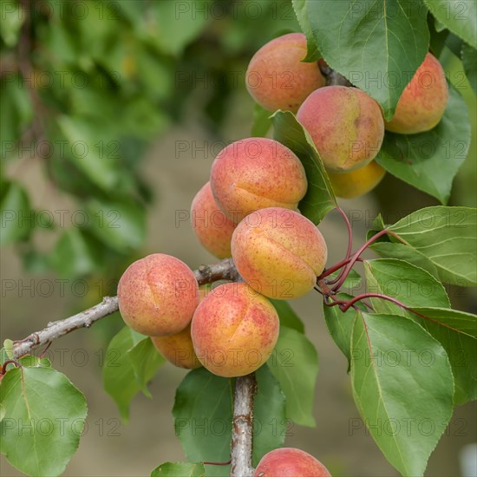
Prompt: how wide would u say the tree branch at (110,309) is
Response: The tree branch at (110,309): about 0.8 cm.

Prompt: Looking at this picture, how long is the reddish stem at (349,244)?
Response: It's 3.5 cm long.

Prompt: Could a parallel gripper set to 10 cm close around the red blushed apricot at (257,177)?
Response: Yes

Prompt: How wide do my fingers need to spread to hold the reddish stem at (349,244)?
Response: About 0.2 cm across.

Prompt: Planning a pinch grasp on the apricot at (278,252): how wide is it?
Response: Looks like 4.4 cm.

